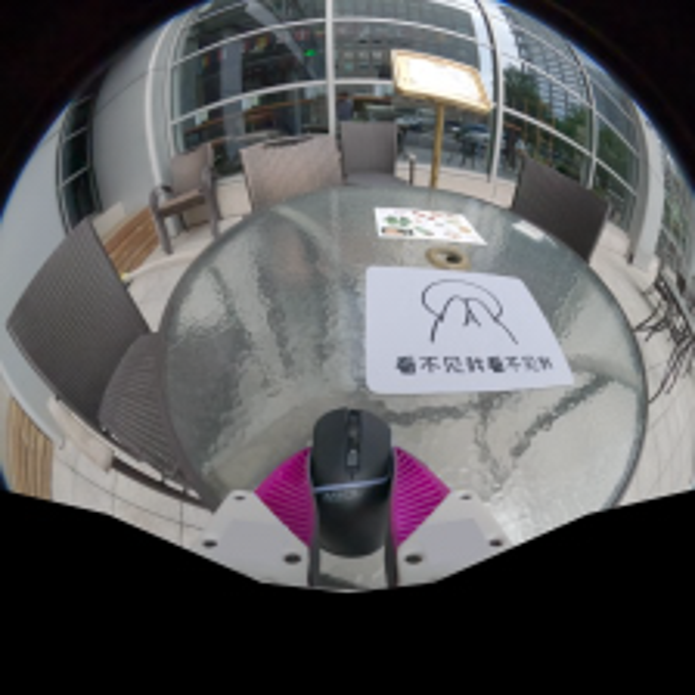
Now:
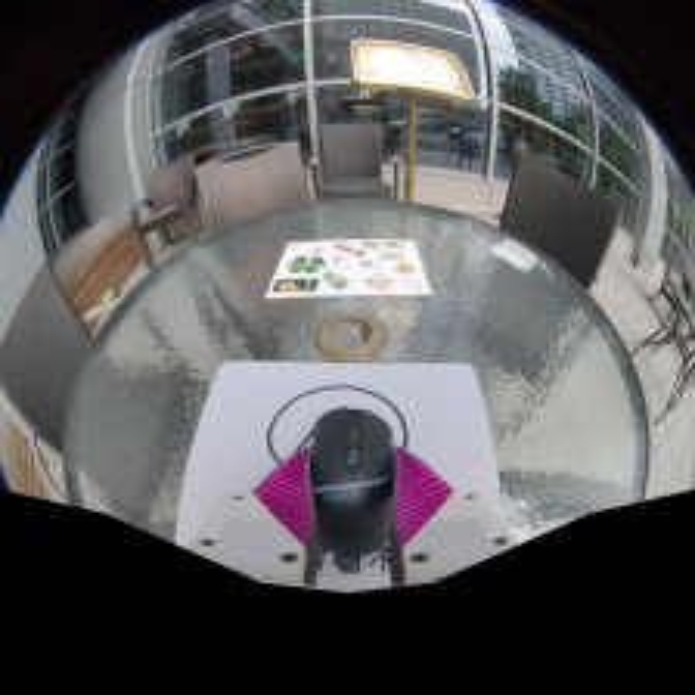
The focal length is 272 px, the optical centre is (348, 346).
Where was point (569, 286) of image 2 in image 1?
[569, 255]
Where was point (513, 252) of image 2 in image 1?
[529, 230]
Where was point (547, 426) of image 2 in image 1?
[569, 317]
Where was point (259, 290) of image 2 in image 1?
[370, 233]
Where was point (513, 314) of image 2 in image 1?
[536, 263]
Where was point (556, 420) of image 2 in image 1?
[574, 316]
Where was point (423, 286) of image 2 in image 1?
[480, 242]
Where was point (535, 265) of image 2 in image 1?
[545, 239]
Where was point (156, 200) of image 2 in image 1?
[174, 186]
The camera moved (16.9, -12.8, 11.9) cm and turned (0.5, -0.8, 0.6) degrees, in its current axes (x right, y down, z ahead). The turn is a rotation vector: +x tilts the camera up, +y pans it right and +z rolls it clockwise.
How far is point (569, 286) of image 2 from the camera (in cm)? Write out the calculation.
In image 1: (569, 255)
Lens distortion: too large to triangulate
Depth by eye ~ 36.0 cm
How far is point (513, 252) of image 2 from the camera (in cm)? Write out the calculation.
In image 1: (529, 230)
Lens distortion: too large to triangulate
Depth by eye ~ 42.9 cm
